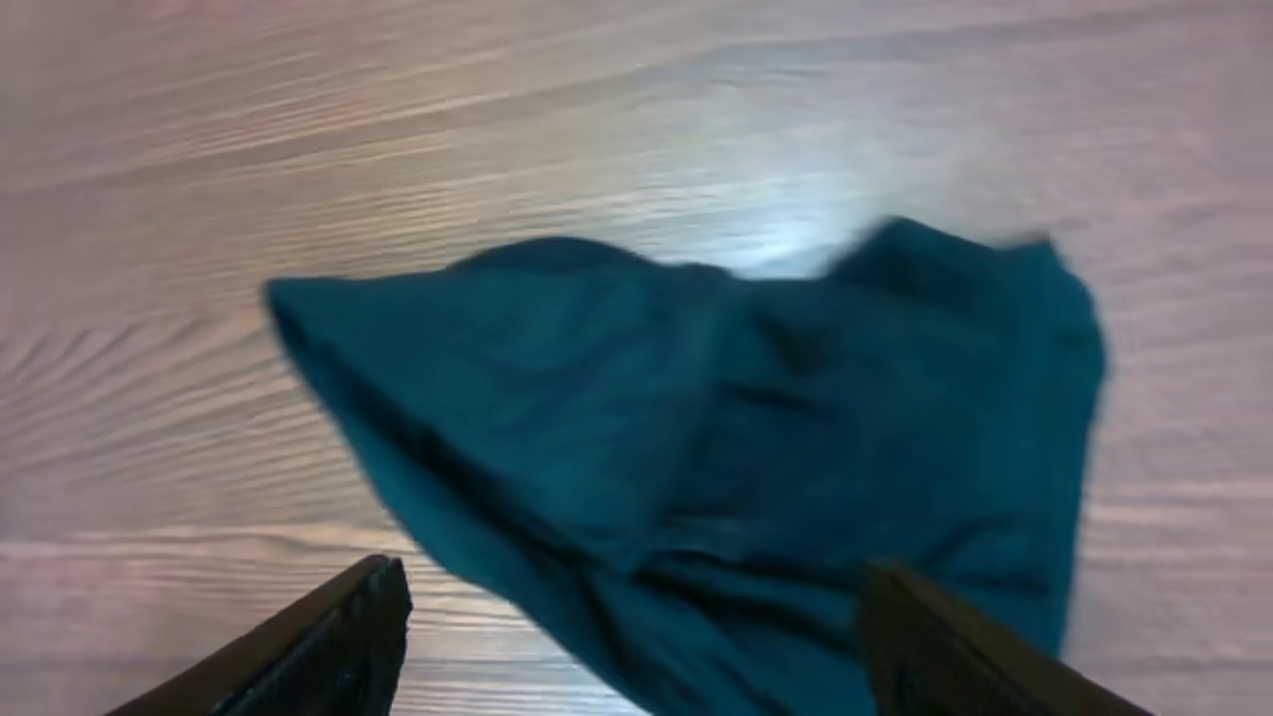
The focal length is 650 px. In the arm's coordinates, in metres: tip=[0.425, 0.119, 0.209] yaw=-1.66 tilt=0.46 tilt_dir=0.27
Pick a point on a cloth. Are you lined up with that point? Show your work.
Cloth: pixel (657, 438)
Where the gripper would land: (710, 430)
Offset right in the picture ≈ -0.024 m
Offset up in the picture ≈ -0.004 m
Picture right, in the arm's axes = (cos(yaw), sin(yaw)) = (cos(-1.66), sin(-1.66)) = (-0.089, -0.996)
Picture up, in the arm's axes = (-sin(yaw), cos(yaw)) = (0.996, -0.089)
Move = offset right × picture right + offset up × picture up = -0.024 × (-0.089, -0.996) + (-0.004) × (0.996, -0.089) = (-0.002, 0.024) m
Goal = tip + move = (0.425, 0.119) + (-0.002, 0.024) = (0.423, 0.143) m
Distance to move = √((-0.002)² + 0.024²) = 0.024 m
Lined up (within 0.02 m)? 0.024 ≥ 0.02, so no
